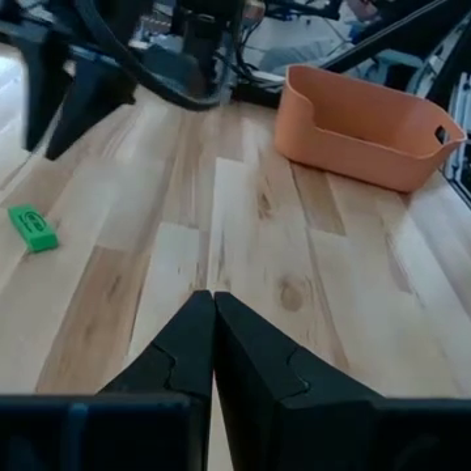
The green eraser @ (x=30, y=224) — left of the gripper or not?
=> yes
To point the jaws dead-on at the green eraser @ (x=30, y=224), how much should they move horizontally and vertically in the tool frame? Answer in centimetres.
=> left: 12.1 cm, then down: 4.1 cm
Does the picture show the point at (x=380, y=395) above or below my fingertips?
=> below
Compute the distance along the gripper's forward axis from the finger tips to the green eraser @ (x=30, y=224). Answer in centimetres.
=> ~19.9 cm
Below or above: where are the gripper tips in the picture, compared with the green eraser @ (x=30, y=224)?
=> below
